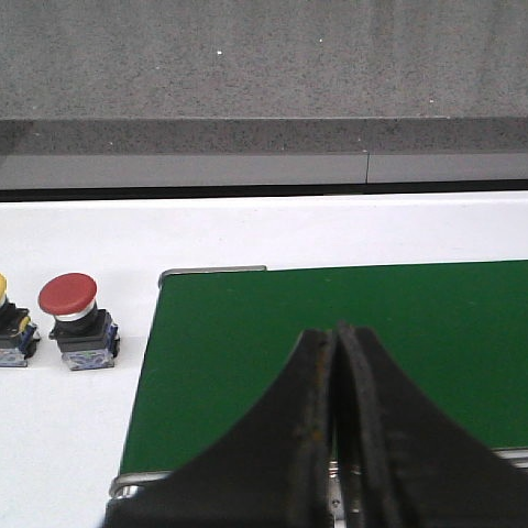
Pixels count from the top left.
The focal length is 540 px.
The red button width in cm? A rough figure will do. 4
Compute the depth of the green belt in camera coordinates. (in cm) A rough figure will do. 35
